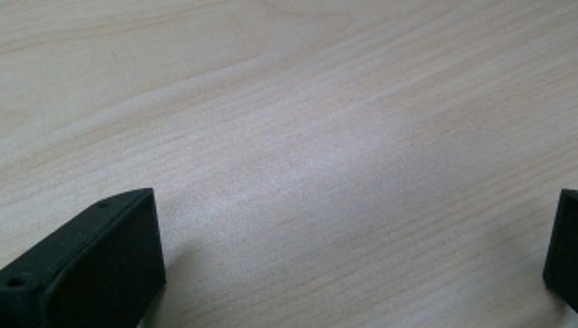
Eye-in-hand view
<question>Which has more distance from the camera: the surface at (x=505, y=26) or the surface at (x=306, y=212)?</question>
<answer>The surface at (x=505, y=26)</answer>
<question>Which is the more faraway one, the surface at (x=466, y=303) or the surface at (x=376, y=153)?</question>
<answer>The surface at (x=376, y=153)</answer>
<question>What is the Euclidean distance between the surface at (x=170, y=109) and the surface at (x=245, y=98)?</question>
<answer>26 millimetres</answer>
